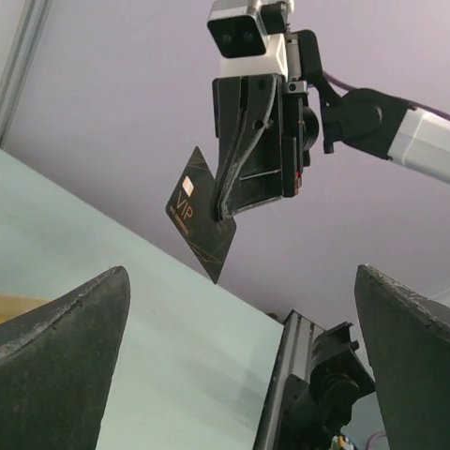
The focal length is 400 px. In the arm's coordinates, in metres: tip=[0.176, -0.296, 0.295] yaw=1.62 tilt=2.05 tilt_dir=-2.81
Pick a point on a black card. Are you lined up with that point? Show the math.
Black card: at (201, 226)
Going straight down, the gripper lands: below the picture
Offset right in the picture ≈ -0.014 m
Offset up in the picture ≈ 0.113 m
Picture right, in the arm's axes = (cos(yaw), sin(yaw)) = (cos(1.62), sin(1.62)) = (-0.049, 0.999)
Picture up, in the arm's axes = (-sin(yaw), cos(yaw)) = (-0.999, -0.049)
Move = offset right · picture right + offset up · picture up = -0.014 · (-0.049, 0.999) + 0.113 · (-0.999, -0.049) = (-0.112, -0.020) m
New position = tip + move = (0.176, -0.296) + (-0.112, -0.020) = (0.064, -0.316) m
Length of the move = √((-0.112)² + (-0.020)²) = 0.114 m
Lined up (within 0.02 m)? 0.114 ≥ 0.02, so no
